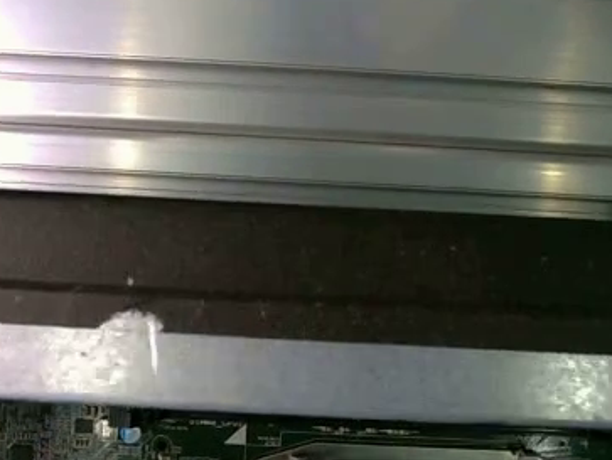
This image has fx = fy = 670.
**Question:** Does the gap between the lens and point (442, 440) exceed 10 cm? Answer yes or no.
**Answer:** yes

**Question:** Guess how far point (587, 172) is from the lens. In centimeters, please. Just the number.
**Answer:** 24.8

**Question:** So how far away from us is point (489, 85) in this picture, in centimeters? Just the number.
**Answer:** 24.6

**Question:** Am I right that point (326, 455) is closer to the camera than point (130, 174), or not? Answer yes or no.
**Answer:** yes

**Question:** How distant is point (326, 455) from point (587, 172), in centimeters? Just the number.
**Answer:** 14.1

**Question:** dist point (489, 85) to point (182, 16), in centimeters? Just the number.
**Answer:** 11.6

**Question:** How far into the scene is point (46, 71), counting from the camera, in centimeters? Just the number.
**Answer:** 24.3

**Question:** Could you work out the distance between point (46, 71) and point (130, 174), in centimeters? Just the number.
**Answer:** 4.9

